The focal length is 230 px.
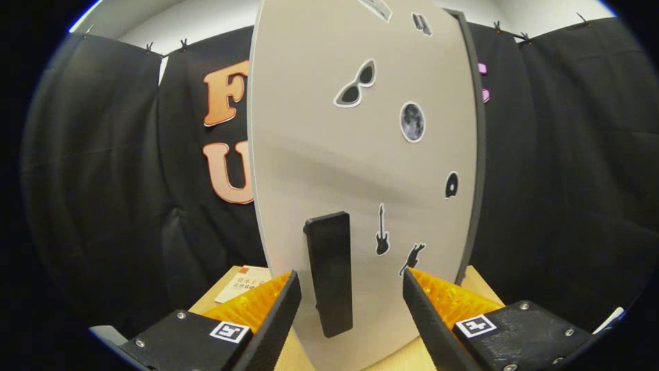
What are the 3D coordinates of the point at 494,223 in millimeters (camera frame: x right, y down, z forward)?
(763, 212, 849)

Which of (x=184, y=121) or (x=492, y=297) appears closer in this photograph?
(x=492, y=297)

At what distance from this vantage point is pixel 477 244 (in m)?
0.88

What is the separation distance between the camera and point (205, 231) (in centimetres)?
98.4

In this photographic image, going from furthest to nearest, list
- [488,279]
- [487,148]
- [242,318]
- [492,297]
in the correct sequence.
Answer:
[488,279], [487,148], [492,297], [242,318]

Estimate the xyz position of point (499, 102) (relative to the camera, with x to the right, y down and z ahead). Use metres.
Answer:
(0.742, -0.423, 0.740)

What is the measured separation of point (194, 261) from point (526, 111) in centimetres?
181.8

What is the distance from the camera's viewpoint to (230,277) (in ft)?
2.75

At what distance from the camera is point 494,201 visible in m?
0.83

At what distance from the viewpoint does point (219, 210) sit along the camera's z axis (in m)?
0.96

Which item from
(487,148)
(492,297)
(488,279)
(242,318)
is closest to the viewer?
(242,318)

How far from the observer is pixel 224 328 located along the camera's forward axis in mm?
71

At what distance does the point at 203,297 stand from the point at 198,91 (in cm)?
100.9

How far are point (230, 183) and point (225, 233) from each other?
29.1 cm

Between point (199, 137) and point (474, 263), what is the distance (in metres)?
1.47

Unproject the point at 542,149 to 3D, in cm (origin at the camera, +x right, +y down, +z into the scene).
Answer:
(99.9, -18.8, 71.3)

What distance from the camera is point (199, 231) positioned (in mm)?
975

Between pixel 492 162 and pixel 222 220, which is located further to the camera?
pixel 222 220

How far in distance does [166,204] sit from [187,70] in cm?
75.6

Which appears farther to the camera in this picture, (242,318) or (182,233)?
(182,233)

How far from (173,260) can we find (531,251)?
1807mm

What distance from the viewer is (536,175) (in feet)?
2.51

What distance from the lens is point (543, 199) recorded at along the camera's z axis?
2.412 feet
